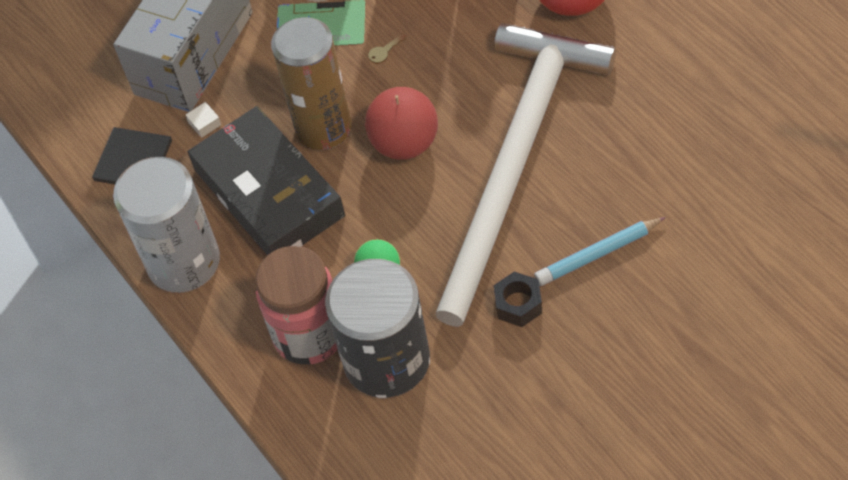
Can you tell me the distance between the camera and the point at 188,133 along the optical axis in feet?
4.986

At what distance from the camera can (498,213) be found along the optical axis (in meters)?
1.414

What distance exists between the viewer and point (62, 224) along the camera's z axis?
2.163 metres

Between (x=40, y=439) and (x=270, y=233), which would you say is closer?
(x=270, y=233)

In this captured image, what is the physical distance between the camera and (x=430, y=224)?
144.1cm

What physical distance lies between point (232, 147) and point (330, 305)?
0.824 feet

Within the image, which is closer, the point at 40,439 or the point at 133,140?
the point at 133,140

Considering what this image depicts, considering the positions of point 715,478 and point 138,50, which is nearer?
point 715,478

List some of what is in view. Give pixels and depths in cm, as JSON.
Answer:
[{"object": "box", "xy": [266, 182], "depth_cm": 144.2}]

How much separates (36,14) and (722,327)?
0.748m

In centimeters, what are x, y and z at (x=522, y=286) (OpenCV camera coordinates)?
(8.4, 4.0, 138.4)

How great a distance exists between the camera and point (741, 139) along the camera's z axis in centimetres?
145.7

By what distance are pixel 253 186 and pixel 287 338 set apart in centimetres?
17.1

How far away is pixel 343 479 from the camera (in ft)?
4.327

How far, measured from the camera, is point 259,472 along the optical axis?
2.024 metres

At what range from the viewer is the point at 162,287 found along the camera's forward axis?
1423mm

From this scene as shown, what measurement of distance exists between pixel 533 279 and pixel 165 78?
1.301 feet

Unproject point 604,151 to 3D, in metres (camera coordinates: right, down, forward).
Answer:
(0.163, -0.080, 1.464)
